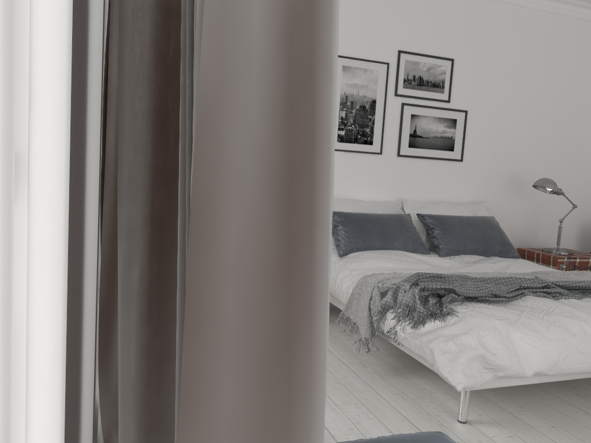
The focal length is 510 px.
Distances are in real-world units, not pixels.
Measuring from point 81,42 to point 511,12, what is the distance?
5315 mm

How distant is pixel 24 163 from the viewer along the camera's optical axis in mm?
195

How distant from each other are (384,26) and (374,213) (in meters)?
1.68

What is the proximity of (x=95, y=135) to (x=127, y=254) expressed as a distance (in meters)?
0.48

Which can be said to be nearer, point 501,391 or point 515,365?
point 515,365

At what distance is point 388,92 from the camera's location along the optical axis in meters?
4.59

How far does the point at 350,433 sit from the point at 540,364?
0.95 metres

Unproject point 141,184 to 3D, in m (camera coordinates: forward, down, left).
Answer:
(0.67, -0.05, 0.20)

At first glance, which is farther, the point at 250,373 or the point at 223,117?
the point at 250,373

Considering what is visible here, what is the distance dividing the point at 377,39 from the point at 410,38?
0.33m

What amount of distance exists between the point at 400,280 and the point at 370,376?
597 mm

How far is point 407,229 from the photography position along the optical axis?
13.6 feet

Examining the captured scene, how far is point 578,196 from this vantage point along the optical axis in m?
5.51

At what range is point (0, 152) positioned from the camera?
0.18 meters

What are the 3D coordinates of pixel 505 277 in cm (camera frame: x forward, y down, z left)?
(314, 34, -129)

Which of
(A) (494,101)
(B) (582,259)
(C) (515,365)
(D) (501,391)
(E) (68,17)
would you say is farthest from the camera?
(A) (494,101)

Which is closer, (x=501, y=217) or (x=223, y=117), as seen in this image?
(x=223, y=117)

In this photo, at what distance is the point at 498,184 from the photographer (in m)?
5.13

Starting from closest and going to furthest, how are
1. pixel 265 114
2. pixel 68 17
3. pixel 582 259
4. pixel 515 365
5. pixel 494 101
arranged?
pixel 68 17 → pixel 265 114 → pixel 515 365 → pixel 582 259 → pixel 494 101

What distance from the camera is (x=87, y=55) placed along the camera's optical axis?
2.09ft

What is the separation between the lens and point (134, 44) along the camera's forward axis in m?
0.66

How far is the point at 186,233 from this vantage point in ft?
1.74

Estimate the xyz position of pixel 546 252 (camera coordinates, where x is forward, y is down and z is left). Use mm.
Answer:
(4816, 296, -2360)
